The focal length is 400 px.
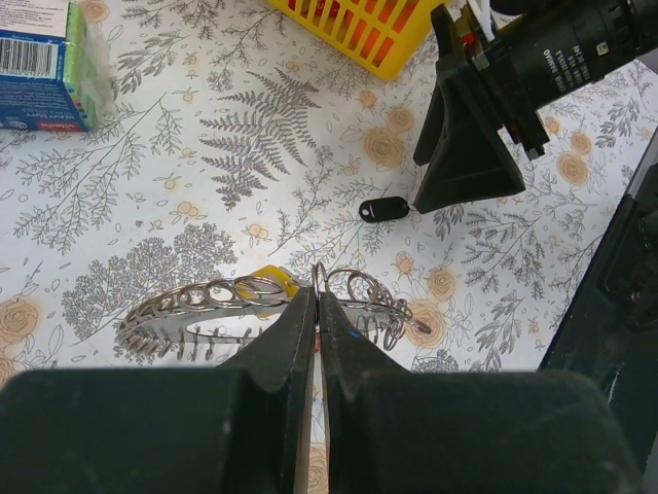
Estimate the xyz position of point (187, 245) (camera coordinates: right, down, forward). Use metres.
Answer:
(-0.107, -0.004, 0.322)

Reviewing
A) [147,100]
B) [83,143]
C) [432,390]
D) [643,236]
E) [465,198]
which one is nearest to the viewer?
[432,390]

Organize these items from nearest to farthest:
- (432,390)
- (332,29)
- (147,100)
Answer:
(432,390) → (147,100) → (332,29)

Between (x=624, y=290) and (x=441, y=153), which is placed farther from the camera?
(x=624, y=290)

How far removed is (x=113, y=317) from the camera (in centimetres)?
29.4

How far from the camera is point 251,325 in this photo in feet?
1.02

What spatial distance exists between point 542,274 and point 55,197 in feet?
1.43

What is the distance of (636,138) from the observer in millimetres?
480

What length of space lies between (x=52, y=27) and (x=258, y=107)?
0.16 metres

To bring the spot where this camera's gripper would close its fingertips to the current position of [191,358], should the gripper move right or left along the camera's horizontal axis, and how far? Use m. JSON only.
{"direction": "left", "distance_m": 0.094}

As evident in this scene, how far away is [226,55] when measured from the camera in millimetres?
385

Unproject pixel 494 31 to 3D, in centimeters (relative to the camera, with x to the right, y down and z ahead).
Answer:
(9.7, -12.3, 22.3)

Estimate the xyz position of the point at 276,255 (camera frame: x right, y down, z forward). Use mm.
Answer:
(-37, 4, 335)

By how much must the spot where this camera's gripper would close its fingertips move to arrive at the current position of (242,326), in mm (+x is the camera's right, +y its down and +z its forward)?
(-59, 40, 160)

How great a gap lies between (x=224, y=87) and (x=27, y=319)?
25.0cm

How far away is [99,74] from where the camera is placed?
317mm

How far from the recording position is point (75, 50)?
0.28 metres

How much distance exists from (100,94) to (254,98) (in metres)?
0.13

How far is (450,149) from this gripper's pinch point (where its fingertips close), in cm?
16.3

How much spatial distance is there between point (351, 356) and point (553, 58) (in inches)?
8.97

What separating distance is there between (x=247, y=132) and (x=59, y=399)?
357mm

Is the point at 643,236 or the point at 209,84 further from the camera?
the point at 643,236

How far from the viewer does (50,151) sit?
0.32m

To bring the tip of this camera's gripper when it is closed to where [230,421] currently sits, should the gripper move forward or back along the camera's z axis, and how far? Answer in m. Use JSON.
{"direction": "back", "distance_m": 0.113}

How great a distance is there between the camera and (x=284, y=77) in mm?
392

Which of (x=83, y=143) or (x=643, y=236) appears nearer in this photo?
(x=83, y=143)

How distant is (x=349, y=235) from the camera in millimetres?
356
